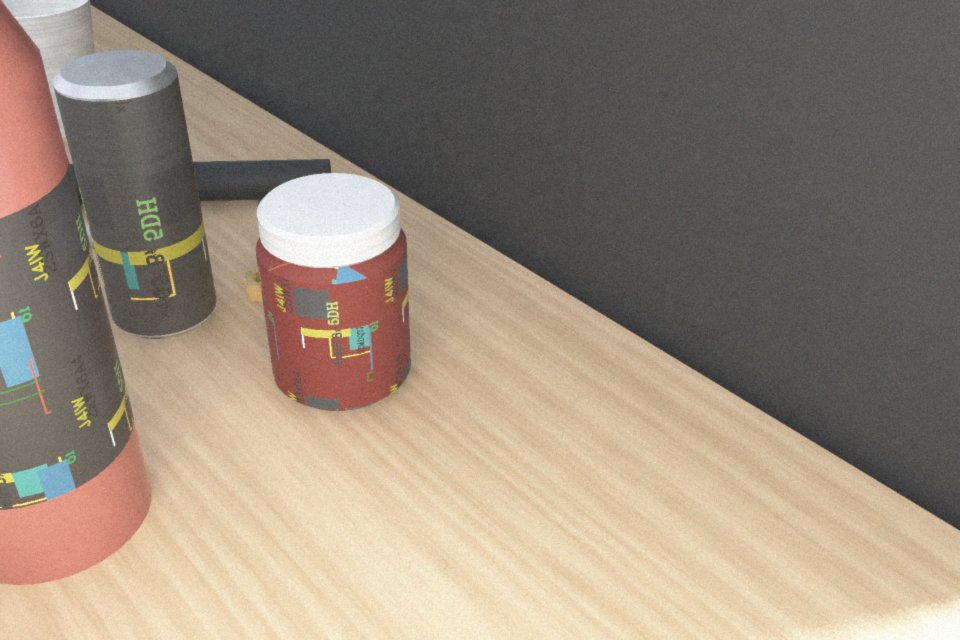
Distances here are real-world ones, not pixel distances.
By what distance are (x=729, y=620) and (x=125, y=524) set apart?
0.23 metres

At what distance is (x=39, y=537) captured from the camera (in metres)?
0.35

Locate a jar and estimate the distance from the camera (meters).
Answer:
(334, 290), 0.397 meters

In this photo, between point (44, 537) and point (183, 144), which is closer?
point (44, 537)

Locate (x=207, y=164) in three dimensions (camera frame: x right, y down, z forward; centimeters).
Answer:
(-16.8, -9.6, 59.1)

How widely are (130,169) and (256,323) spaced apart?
10.7cm

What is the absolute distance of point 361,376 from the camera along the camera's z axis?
42.7cm

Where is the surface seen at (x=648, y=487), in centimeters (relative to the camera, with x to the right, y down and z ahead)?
(7.1, 7.1, 40.6)

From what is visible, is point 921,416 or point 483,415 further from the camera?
point 483,415

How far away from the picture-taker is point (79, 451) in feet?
1.12

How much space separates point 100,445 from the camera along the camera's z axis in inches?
13.71

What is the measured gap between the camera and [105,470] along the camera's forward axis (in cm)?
35.4

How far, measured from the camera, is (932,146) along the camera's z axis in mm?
352

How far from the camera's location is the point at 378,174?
25.94 inches

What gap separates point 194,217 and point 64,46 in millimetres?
260

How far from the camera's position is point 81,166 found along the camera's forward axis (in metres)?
0.43

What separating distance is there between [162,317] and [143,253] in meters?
0.04
